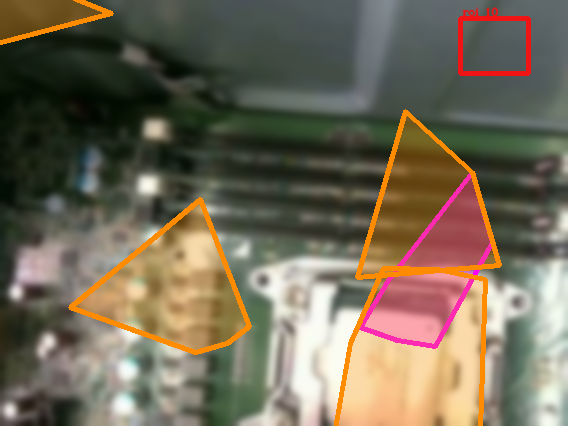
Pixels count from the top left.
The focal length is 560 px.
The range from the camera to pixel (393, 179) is 8.1 inches.
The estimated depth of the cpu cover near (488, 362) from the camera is 7.5 inches.
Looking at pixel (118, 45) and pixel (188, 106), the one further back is pixel (188, 106).
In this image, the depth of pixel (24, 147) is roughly 8.8 inches.
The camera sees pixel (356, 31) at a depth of 5.9 inches.
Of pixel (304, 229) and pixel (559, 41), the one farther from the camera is pixel (304, 229).
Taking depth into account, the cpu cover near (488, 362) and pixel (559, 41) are 4.4 inches apart.
